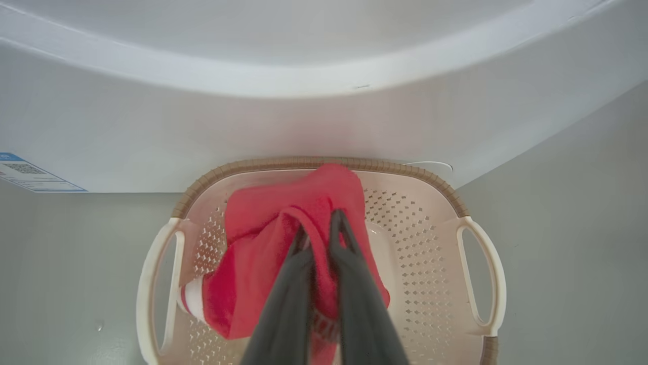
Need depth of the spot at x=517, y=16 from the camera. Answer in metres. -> 0.136
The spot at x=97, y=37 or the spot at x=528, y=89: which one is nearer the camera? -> spot at x=97, y=37
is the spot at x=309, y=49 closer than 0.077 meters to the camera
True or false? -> false
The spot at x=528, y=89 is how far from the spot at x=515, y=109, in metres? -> 0.029
